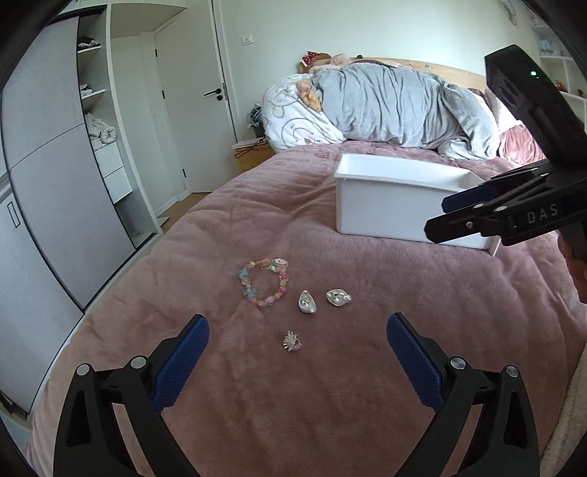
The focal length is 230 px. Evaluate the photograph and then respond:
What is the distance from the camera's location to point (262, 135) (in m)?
1.49

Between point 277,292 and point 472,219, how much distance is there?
219mm

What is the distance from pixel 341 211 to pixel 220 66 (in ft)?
6.16

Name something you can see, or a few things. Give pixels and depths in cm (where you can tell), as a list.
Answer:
- white door [191,110]: 162.2 cm
- white bin [385,206]: 30.1 cm
- pastel bead bracelet [265,281]

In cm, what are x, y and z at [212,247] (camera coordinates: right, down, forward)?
(-12.8, -1.0, 33.1)

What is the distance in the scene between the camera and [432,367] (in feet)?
0.21

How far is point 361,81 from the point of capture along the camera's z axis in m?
0.73

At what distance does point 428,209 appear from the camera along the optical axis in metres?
0.28

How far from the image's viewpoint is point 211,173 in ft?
6.71

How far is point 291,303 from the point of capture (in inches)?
10.03

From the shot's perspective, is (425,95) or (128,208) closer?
(425,95)

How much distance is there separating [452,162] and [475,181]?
447 millimetres

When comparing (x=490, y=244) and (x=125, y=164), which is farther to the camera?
(x=125, y=164)

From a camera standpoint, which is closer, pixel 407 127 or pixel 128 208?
pixel 407 127

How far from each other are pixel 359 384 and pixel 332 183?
17.83 inches

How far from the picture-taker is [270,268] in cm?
29.9

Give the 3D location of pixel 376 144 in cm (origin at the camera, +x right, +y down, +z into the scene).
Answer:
(37.2, -50.3, 90.2)

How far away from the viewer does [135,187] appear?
4.013 ft
